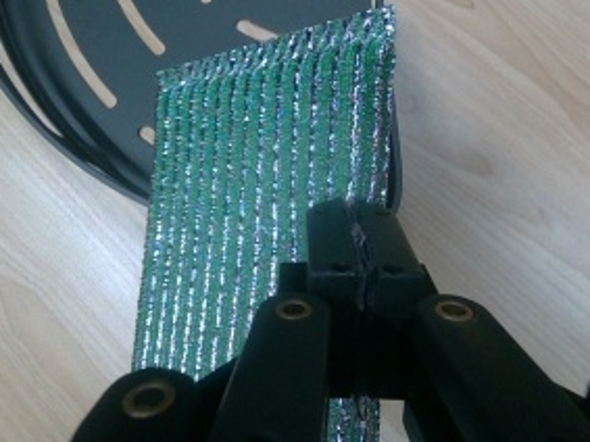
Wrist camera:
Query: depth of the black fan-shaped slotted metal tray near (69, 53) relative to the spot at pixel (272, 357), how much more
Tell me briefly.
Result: Around 0.197 metres, I think.
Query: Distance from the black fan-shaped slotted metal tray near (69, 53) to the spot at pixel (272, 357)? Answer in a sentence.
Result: The distance is about 0.261 metres.
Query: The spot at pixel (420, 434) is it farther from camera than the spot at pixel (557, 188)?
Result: No.
